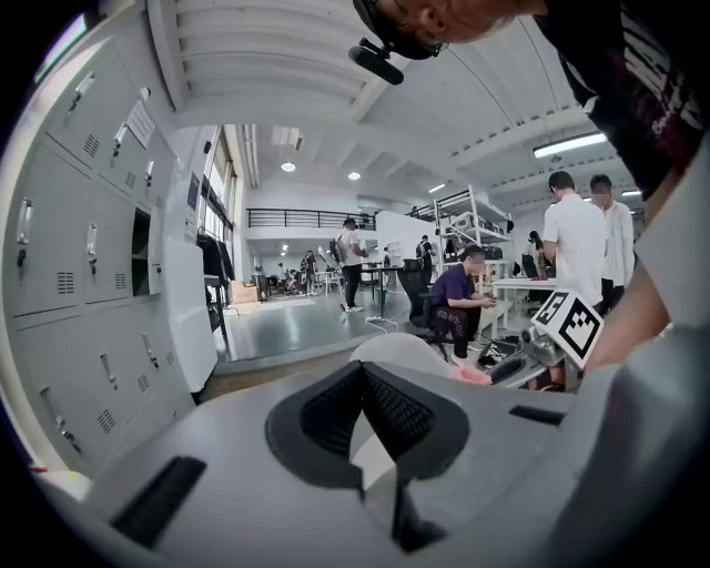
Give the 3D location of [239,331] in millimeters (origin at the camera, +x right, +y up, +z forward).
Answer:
(-1614, -687, 1974)

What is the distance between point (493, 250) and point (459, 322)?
1841 millimetres

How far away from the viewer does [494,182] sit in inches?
114.34

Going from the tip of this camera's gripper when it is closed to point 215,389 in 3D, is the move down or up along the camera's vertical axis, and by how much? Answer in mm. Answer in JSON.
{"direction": "down", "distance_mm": 740}

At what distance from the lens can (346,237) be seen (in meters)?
2.64

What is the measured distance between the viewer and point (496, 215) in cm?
224.2

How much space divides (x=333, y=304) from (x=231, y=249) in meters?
3.98

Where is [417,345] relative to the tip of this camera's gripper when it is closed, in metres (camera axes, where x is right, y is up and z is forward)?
(0.174, -0.140, 0.357)

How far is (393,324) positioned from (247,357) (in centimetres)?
161.7

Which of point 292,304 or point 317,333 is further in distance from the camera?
point 292,304

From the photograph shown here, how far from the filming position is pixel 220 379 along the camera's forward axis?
39.40 inches

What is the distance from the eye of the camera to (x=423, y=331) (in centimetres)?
199.0

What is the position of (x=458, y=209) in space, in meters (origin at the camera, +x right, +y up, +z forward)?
(1.500, 1.063, 2.133)

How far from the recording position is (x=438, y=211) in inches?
86.32

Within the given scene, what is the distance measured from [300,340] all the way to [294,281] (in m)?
4.36

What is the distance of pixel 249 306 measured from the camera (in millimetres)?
3608

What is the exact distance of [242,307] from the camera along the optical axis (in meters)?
3.50

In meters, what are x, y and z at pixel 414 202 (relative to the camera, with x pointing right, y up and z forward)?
(2.753, 3.775, 7.348)

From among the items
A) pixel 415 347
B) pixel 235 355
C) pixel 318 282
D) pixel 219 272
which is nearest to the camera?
pixel 415 347

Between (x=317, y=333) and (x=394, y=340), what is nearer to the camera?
(x=394, y=340)

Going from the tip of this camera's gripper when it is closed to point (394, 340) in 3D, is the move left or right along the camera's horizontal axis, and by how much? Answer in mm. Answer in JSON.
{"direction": "right", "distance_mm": 103}

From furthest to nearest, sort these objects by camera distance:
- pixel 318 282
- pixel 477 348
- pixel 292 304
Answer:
pixel 318 282 → pixel 292 304 → pixel 477 348

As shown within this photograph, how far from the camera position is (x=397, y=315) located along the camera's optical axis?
7.858ft

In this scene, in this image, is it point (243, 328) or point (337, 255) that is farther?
point (337, 255)

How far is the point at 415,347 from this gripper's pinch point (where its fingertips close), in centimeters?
41.7

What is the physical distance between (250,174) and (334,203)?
348.6 centimetres

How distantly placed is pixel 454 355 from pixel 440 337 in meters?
0.32
